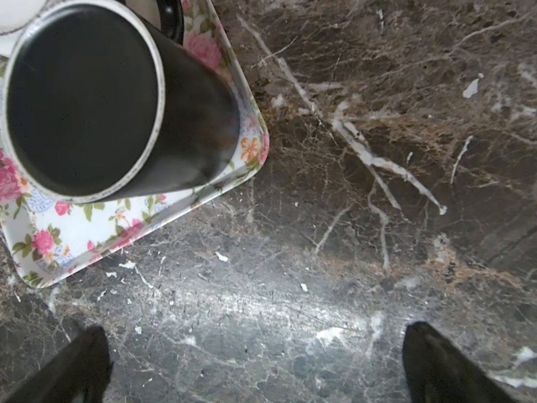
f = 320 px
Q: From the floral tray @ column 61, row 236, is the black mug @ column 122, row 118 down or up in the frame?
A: up
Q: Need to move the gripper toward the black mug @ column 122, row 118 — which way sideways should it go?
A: left
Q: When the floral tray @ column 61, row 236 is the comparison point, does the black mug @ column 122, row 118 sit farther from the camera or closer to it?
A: closer
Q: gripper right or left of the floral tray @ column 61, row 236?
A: right
